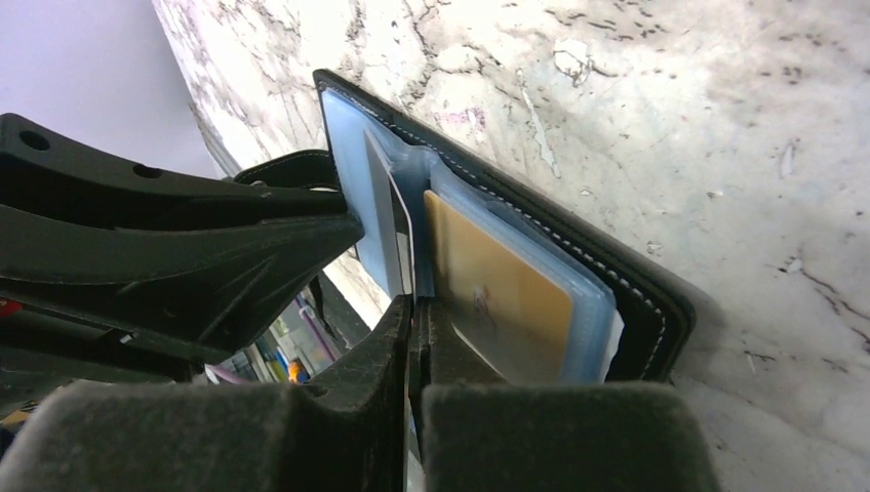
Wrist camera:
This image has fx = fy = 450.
(1) distance gripper fingertips→the gold credit card seen at column 509, row 304?
Solution: ~0.044 m
